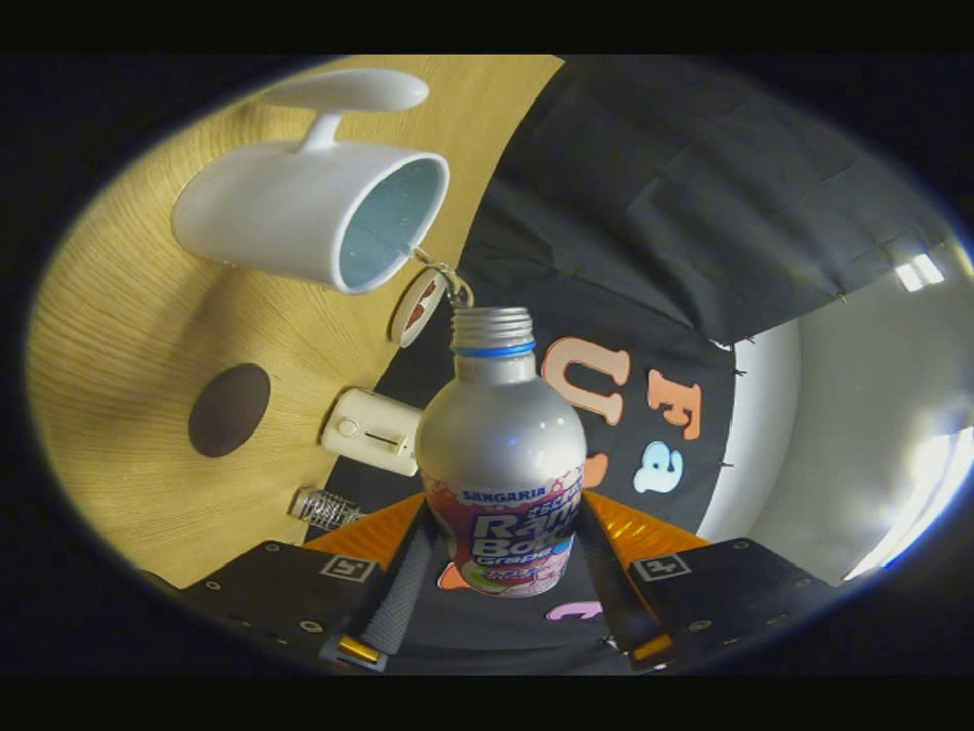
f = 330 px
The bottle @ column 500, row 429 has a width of 0.060 m.
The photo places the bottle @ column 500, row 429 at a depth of 0.101 m.
